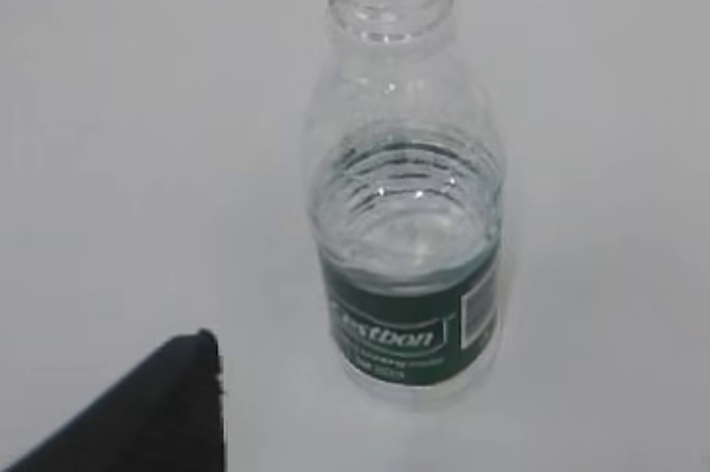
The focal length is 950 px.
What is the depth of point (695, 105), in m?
0.436
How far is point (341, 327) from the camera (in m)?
0.305
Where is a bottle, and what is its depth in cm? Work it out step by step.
Position in the image: (411, 181)
Opposite edges: (306, 158), (502, 158)
Apparent span = 502 - 306 = 196 px
Physical span ~ 5.7 cm
Depth = focal length * physical span / apparent span = 950 * 5.7 / 196 = 27.6 cm
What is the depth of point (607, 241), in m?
0.385
